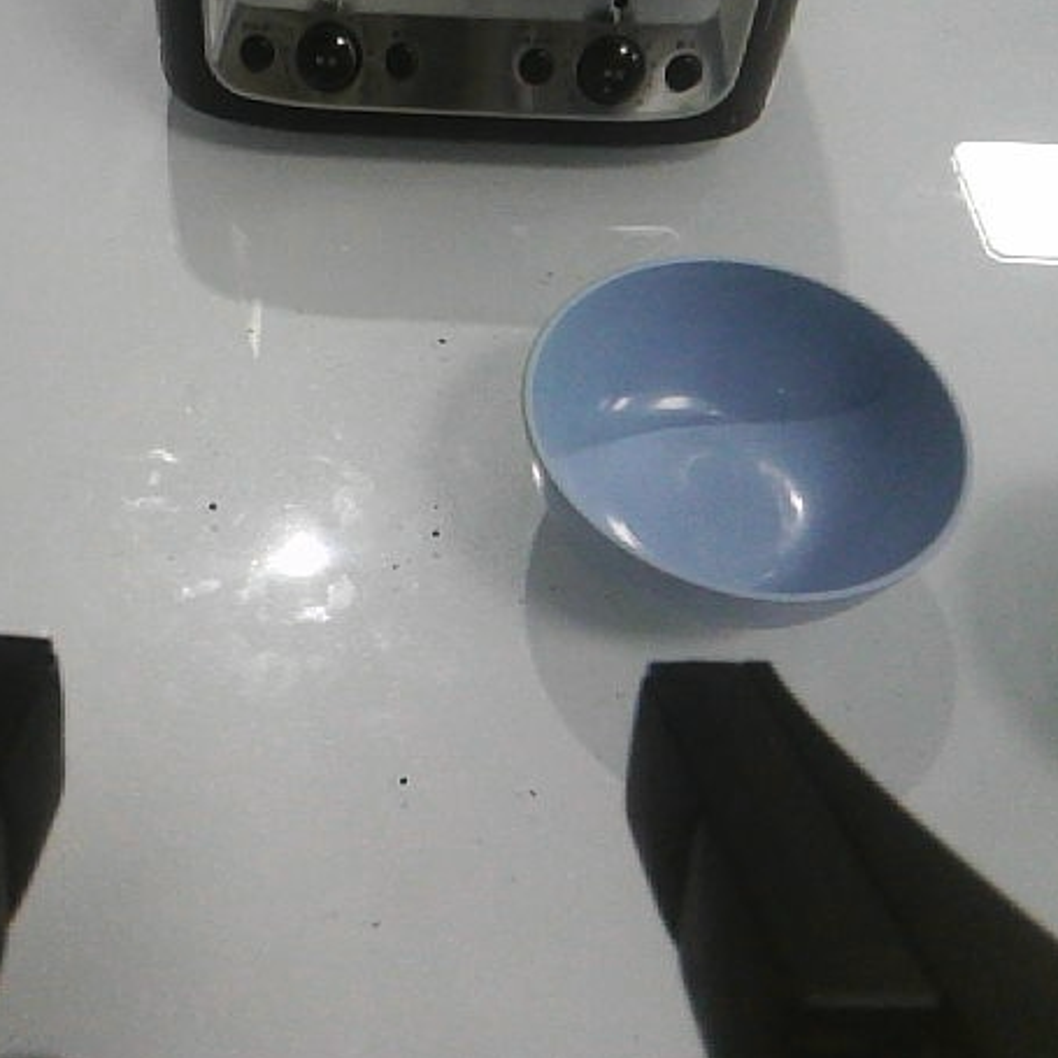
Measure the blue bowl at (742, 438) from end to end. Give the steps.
Physical size ~ 13.1 cm
Edge pixels: (536, 341), (943, 537)
Size in the image = sqrt((943 - 536)**2 + (537 - 341)**2) = 452 px
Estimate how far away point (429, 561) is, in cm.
38.0
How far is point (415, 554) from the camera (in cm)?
38.1
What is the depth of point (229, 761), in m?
0.339
